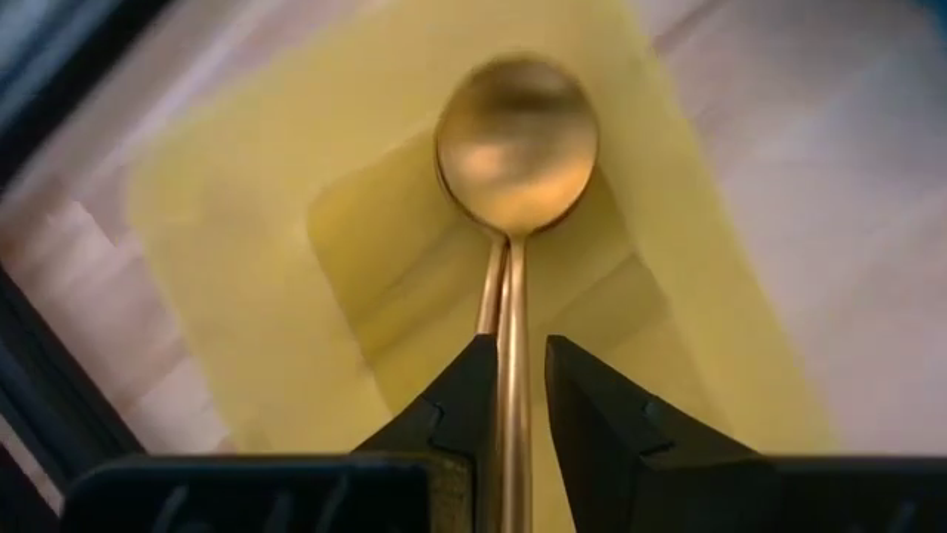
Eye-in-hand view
the gold spoon at column 515, row 148 axial distance ahead of gripper	5 cm
